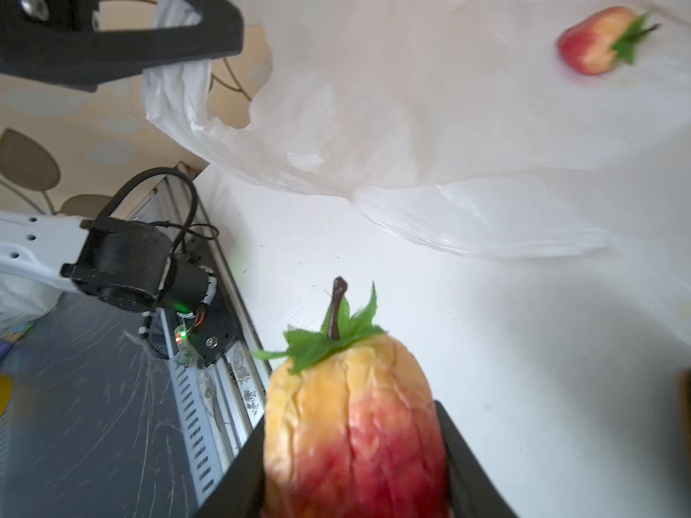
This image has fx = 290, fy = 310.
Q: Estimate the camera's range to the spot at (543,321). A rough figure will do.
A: approximately 24 centimetres
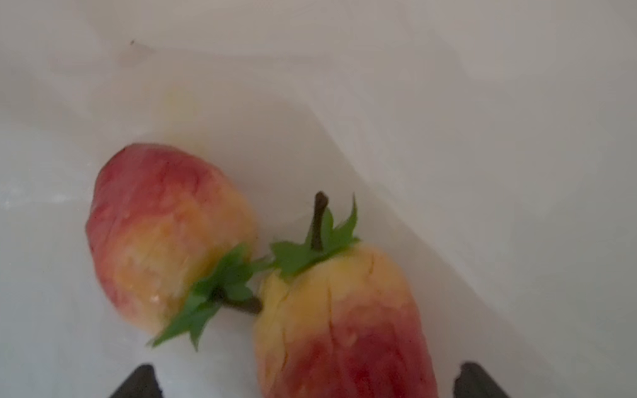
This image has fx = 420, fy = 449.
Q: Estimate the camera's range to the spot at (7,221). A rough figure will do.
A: approximately 18 centimetres
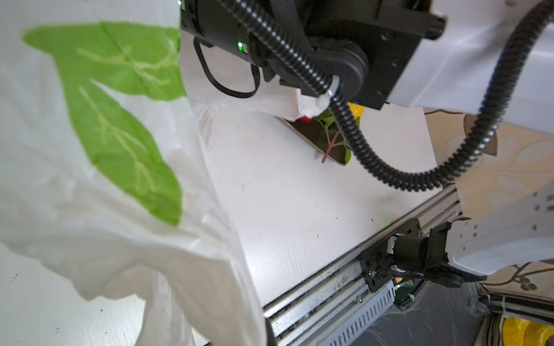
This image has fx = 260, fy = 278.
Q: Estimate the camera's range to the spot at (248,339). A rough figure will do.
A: approximately 7 centimetres
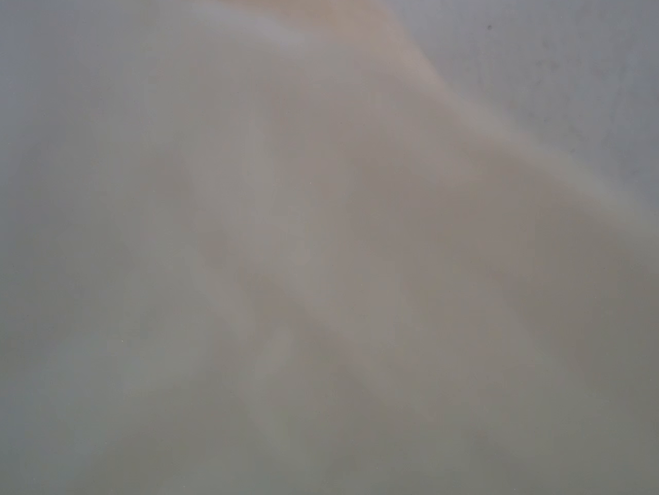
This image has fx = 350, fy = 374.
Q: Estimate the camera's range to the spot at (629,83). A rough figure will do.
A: approximately 8 centimetres
